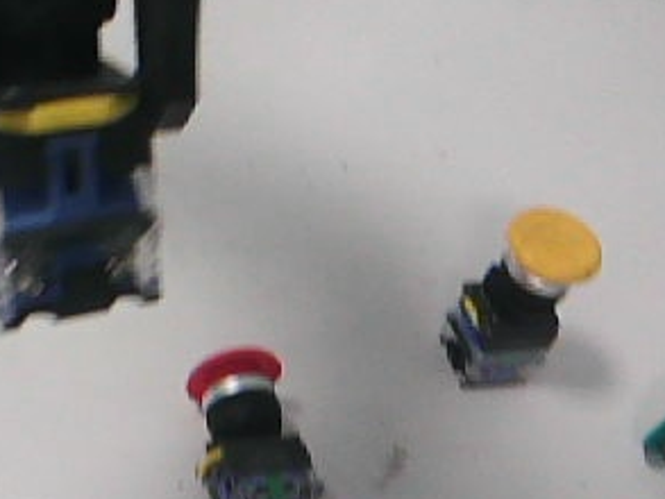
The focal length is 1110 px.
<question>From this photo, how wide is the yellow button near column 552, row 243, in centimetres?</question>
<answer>Around 3.7 cm.</answer>
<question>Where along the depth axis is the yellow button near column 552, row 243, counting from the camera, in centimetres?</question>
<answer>Around 44.8 cm.</answer>
